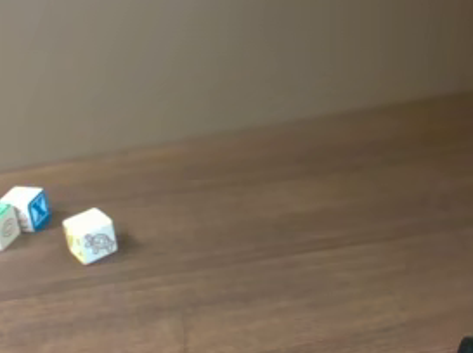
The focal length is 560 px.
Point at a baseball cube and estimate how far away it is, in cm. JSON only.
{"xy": [89, 227], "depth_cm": 44.2}
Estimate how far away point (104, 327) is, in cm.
37.9
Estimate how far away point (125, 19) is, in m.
0.58
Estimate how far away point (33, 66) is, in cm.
58.4
